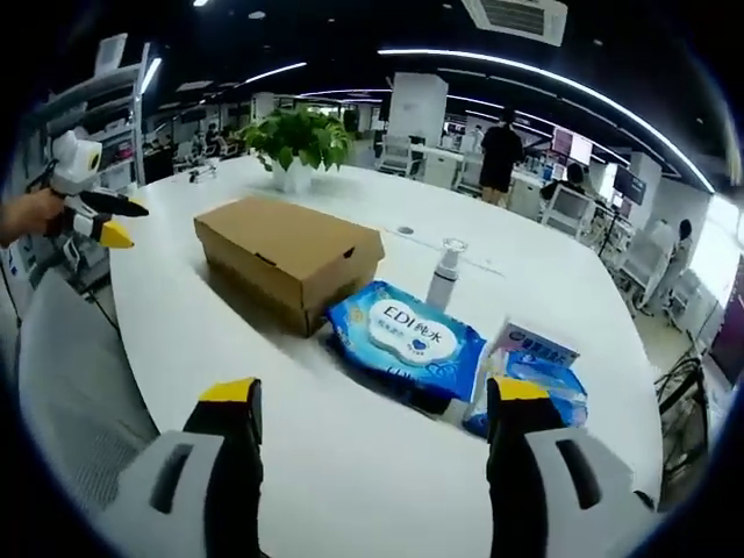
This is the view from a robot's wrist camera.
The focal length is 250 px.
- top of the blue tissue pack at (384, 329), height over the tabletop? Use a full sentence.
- The top of the blue tissue pack at (384, 329) is 39 mm above the tabletop.
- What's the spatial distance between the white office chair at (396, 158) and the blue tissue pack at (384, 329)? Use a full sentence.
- Going straight from the white office chair at (396, 158) to the blue tissue pack at (384, 329) covers 3410 mm.
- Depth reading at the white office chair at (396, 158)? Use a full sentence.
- The estimated depth of the white office chair at (396, 158) from the camera is 3198 mm.
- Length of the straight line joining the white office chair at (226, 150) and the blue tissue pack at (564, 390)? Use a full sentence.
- The distance from the white office chair at (226, 150) to the blue tissue pack at (564, 390) is 6677 mm.
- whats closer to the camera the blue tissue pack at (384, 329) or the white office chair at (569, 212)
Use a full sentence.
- Of the blue tissue pack at (384, 329) and the white office chair at (569, 212), nearest the camera position is the blue tissue pack.
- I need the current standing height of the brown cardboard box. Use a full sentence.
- As it sits, the brown cardboard box is 94 mm tall.
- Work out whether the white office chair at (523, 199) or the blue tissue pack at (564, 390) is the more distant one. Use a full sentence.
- Of the two, the white office chair at (523, 199) and the blue tissue pack at (564, 390), the farther is the white office chair.
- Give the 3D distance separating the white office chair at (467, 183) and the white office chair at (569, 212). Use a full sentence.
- In the real scene, the white office chair at (467, 183) and the white office chair at (569, 212) are separated by 1417 mm, point to point.
